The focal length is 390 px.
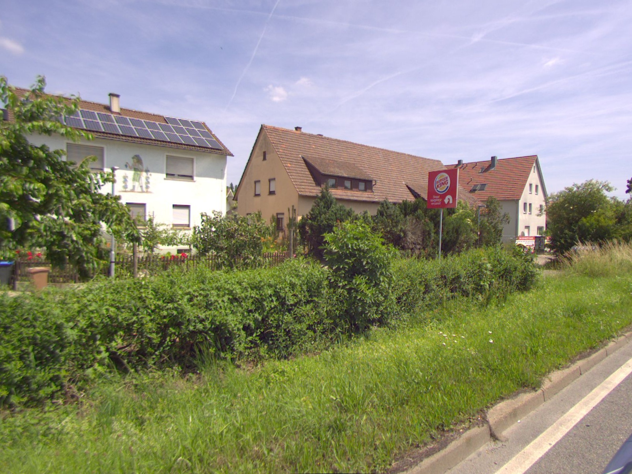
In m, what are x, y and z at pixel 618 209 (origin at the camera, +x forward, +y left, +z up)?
(23.04, -18.51, 1.63)

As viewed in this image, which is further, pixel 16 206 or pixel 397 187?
pixel 397 187

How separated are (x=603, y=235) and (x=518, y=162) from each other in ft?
107

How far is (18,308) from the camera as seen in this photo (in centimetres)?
405

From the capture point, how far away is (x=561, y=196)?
24911mm

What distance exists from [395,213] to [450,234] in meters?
5.14

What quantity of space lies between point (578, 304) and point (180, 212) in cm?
2183

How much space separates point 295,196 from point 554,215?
1820 cm

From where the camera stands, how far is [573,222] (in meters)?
25.2

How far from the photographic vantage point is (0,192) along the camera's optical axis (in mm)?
5036

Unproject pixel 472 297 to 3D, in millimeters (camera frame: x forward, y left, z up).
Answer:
(9307, -3784, -1406)

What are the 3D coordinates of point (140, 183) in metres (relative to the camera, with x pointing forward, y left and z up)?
(22.61, 9.85, 2.92)

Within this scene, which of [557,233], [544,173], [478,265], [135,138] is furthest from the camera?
[544,173]

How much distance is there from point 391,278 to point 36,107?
5.88m

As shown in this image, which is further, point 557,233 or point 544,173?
point 544,173

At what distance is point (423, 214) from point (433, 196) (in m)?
14.4

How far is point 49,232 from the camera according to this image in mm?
5091

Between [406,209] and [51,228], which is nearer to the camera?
[51,228]

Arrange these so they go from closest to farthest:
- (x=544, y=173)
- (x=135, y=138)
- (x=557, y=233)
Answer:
(x=135, y=138) → (x=557, y=233) → (x=544, y=173)

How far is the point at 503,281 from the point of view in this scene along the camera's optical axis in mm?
10222

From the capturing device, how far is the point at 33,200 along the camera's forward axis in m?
6.22

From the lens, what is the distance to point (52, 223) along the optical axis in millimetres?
5129

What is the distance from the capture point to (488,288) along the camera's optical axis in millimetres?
8897
